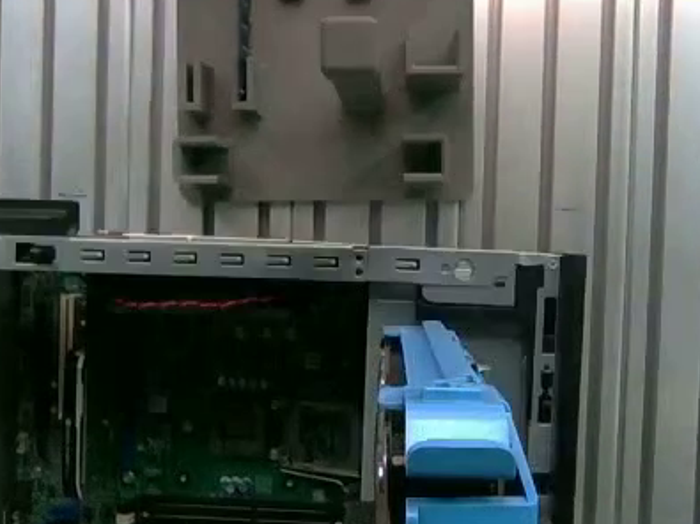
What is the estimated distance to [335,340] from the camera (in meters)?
0.484

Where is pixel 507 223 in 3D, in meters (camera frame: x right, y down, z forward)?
(0.112, -0.027, 0.494)

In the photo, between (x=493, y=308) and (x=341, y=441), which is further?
(x=341, y=441)

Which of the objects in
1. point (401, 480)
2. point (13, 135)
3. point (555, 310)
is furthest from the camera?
point (13, 135)

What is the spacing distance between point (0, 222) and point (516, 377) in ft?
0.880

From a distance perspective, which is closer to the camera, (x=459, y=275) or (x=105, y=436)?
(x=459, y=275)

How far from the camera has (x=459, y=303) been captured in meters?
0.327

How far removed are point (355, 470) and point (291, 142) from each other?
0.752 feet

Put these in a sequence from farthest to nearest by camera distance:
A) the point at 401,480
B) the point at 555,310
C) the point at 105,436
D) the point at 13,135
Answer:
the point at 13,135 > the point at 105,436 > the point at 555,310 > the point at 401,480

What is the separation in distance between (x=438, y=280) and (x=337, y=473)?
0.654 feet

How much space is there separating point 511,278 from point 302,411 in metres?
0.214

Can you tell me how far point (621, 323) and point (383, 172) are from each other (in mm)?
200

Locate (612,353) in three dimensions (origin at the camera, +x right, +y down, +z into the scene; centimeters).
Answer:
(18.7, 6.5, 49.0)

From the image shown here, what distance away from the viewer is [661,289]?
48.6cm

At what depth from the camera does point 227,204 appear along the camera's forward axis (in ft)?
1.673

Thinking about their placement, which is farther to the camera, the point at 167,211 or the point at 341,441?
the point at 167,211

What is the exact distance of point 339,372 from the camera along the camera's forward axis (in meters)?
0.482

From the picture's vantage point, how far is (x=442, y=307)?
332 mm

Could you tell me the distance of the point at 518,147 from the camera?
0.493 meters

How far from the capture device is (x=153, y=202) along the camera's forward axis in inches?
20.28

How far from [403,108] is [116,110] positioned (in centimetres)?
20.6

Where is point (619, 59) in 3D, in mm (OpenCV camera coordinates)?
(191, -144, 486)

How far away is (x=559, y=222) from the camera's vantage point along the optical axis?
0.491m
